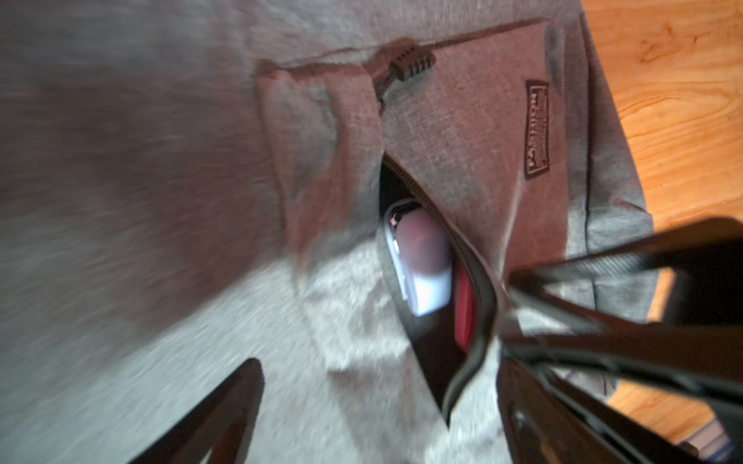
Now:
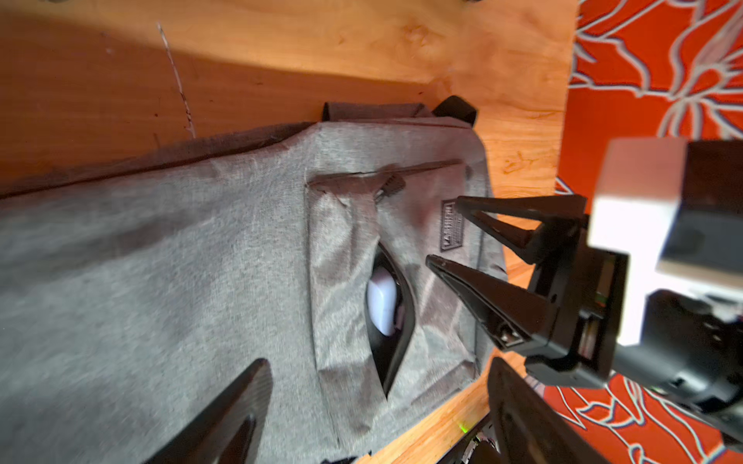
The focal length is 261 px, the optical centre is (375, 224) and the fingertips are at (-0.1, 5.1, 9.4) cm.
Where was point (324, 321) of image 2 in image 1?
[317, 290]
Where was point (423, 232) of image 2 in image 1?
[480, 138]
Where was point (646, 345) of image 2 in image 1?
out of view
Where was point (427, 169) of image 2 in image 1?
[475, 38]
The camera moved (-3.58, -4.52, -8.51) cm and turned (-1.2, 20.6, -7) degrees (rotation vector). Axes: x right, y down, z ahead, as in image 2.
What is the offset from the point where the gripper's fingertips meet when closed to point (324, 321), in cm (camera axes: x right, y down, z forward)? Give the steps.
Match in image 1: (317, 290)
Lens distortion: small
Corrected for the turn = (317, 290) rotated by (1.2, -20.6, 7) degrees = (196, 280)
Shift in x = 196 - 324 = -128 px
Pixels from centre = 196 - 375 = -179 px
Depth = (focal length * move right - pixels from centre * move ahead) / shift = (261 * (-3.58) - (-179) * (-8.51)) / (-128) = (-934.38 - 1523.29) / (-128) = -2457.67 / (-128) = 19.2 cm
Right of the camera ≈ -3.7 cm
Down from the camera ≈ 6.6 cm
From the fingertips = (right, down, depth) - fingertips = (-3.7, 6.6, 19.2) - (-0.1, 5.1, 9.4) = (-3.6, 1.5, 9.8) cm
Between the fingers? no
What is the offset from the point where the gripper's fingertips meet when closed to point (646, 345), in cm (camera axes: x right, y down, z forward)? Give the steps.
Match in image 1: out of view, so can't triangulate
Estimated depth ≈ 16.1 cm
Right of the camera ≈ 16.7 cm
Down from the camera ≈ 7.0 cm
From the fingertips = (right, down, depth) - fingertips = (16.7, 7.0, 16.1) - (-0.1, 5.1, 9.4) = (16.8, 1.9, 6.7) cm
Between the fingers? no
